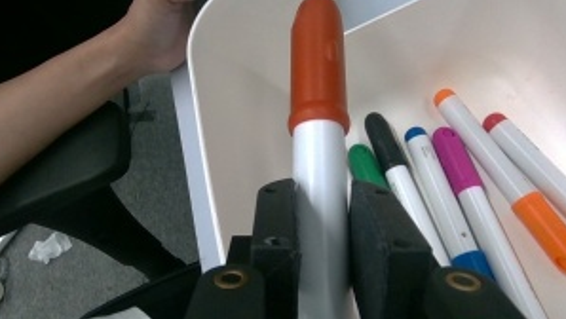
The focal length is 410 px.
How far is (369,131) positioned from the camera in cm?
28.1

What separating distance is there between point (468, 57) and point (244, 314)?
25.8 cm

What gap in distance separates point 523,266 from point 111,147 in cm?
31.4

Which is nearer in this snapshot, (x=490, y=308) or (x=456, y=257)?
(x=490, y=308)

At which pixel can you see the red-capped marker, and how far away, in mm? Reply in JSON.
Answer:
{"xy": [318, 145], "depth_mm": 102}

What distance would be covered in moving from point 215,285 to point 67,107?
1.098 ft

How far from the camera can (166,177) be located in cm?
124.0

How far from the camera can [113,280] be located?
1.13 meters

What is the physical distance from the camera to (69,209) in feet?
1.34

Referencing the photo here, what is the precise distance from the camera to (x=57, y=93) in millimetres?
342

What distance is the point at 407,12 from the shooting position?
9.17 inches

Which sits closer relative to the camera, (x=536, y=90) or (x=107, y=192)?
(x=536, y=90)

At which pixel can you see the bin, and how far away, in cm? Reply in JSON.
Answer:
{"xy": [544, 40], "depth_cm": 23.8}

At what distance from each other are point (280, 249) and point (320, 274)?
0.79 inches

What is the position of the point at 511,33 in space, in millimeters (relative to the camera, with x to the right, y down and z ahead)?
(136, -75, 248)

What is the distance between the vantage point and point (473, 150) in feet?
0.83

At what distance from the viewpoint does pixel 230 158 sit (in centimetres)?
17.6

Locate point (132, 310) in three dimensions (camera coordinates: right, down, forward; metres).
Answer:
(-0.156, 0.156, 0.416)

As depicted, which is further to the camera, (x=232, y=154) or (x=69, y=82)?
(x=69, y=82)
